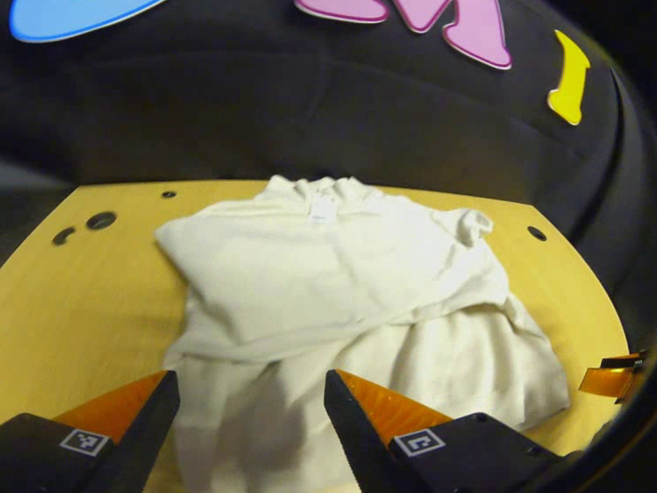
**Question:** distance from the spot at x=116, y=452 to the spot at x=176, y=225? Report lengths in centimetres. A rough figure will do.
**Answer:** Straight line: 29 centimetres.

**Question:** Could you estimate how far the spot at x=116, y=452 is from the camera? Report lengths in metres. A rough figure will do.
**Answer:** That's 0.05 metres.

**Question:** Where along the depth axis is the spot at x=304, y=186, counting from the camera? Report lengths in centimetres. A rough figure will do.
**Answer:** The spot at x=304, y=186 sits about 43 centimetres away.

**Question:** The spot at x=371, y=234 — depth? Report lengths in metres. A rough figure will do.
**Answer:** About 0.38 metres from the camera.

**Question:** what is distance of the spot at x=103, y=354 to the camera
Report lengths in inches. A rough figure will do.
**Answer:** About 7 inches from the camera.

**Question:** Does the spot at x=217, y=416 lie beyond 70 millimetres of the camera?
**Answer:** Yes.

